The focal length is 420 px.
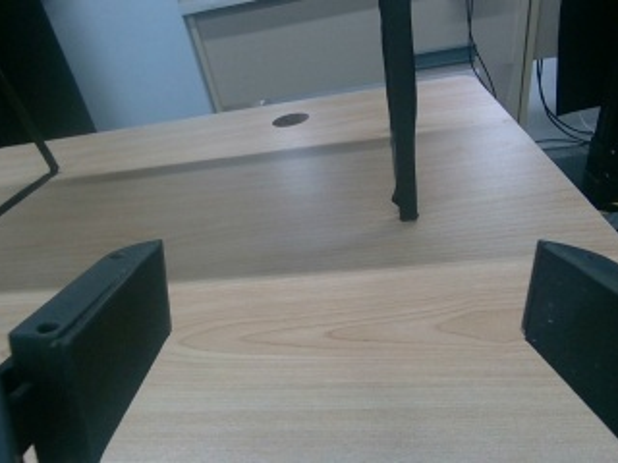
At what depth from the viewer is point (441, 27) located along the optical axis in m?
1.468

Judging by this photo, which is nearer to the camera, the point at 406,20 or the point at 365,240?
the point at 406,20

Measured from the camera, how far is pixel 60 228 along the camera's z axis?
39.5cm

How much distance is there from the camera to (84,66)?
171.4cm

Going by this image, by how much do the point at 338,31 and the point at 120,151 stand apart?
117.5 cm

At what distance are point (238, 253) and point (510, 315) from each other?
180 millimetres

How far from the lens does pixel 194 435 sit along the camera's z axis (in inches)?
7.29

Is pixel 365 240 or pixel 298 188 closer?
pixel 365 240

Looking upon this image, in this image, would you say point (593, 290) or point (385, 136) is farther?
point (385, 136)

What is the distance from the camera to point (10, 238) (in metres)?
0.399

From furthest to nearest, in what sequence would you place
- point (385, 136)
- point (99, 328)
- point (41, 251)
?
point (385, 136) > point (41, 251) > point (99, 328)

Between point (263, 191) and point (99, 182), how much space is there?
22.6 centimetres

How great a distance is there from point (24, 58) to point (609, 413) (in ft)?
5.855

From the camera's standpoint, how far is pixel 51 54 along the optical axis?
58.39 inches

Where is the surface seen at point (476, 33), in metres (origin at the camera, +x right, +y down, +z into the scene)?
(0.584, -0.692, 1.460)

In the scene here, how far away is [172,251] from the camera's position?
0.321 m

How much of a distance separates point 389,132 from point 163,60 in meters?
1.489

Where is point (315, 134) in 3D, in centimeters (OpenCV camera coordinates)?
(0.8, -11.3, 48.6)

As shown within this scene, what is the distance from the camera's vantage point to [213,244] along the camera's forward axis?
1.054 ft

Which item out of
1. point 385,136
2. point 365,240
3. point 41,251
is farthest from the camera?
point 385,136

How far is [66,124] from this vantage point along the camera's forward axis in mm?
1567

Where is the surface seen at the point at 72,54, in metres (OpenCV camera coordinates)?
(-0.961, -0.718, 1.692)

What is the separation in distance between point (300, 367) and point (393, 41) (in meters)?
0.177
